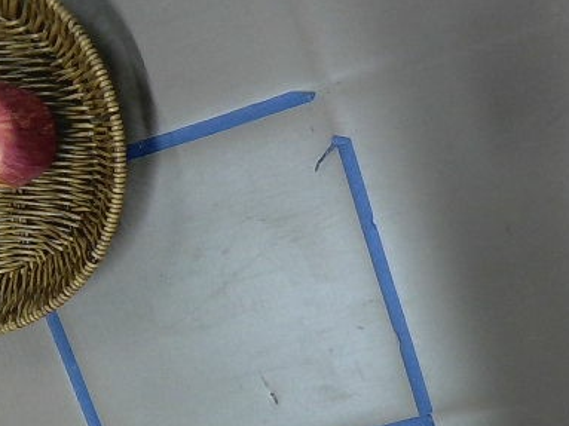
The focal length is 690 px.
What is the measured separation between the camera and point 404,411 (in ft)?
1.540

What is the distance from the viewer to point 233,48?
454mm

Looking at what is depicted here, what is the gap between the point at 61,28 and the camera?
0.442 m

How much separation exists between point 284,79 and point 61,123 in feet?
0.499

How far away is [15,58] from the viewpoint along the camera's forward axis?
18.80 inches

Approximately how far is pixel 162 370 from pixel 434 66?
28.2cm

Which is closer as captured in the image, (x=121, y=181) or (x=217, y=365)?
(x=121, y=181)

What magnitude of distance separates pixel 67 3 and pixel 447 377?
0.353 m

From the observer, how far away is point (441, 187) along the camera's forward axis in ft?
1.449

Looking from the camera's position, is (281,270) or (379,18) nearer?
(379,18)

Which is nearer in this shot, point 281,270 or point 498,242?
point 498,242

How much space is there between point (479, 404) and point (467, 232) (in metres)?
0.121

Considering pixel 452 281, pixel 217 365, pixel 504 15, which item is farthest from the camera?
pixel 217 365

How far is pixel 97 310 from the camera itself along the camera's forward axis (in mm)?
501

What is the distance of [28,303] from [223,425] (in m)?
0.157

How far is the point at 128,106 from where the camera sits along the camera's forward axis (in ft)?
1.553

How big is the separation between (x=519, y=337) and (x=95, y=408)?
12.13 inches

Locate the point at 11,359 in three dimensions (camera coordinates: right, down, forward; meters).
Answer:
(-0.198, 0.108, 0.520)

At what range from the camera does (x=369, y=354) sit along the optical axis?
46.8cm

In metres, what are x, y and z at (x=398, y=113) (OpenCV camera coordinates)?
(0.073, -0.064, 0.440)

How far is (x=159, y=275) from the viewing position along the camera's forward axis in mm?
488

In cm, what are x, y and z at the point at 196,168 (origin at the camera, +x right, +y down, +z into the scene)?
(-5.8, -3.0, 47.1)

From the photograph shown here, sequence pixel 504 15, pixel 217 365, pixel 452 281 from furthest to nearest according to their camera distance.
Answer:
pixel 217 365 → pixel 452 281 → pixel 504 15
